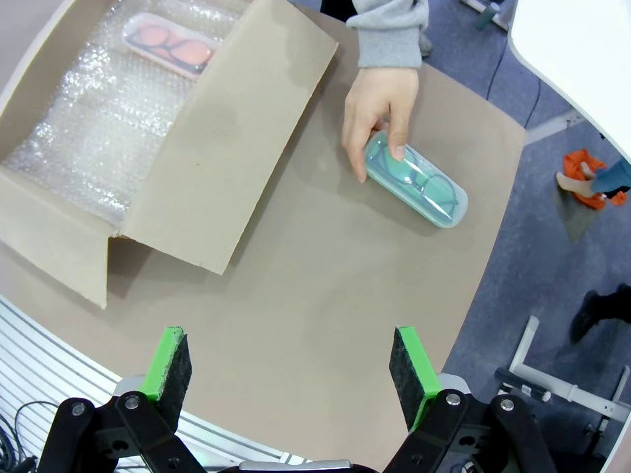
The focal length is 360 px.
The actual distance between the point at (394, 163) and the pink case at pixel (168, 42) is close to 35 cm.
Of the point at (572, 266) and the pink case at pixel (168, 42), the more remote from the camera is the point at (572, 266).
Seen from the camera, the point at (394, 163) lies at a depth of 44 cm.
